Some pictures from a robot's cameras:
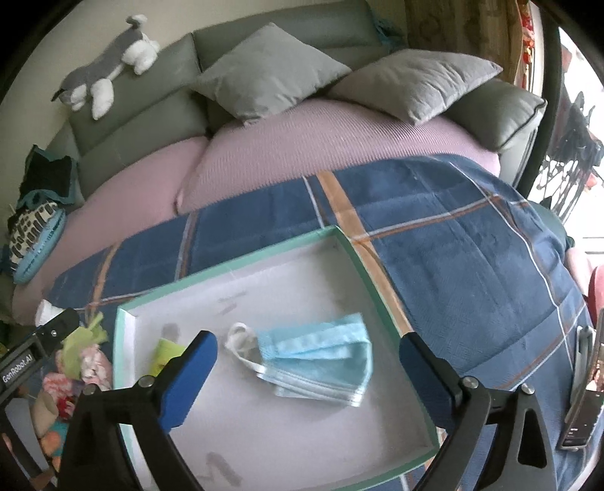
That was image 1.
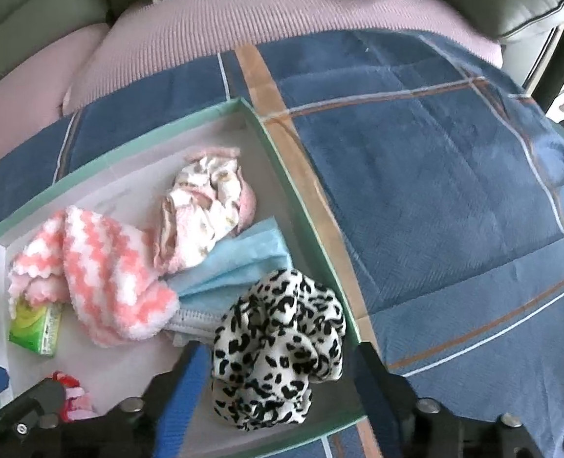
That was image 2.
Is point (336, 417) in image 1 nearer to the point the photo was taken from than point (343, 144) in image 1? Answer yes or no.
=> Yes
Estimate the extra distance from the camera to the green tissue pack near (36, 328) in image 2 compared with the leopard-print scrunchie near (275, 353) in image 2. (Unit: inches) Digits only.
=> 1.5
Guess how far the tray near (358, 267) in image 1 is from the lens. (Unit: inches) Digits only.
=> 8.2
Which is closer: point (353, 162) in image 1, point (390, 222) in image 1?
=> point (390, 222) in image 1
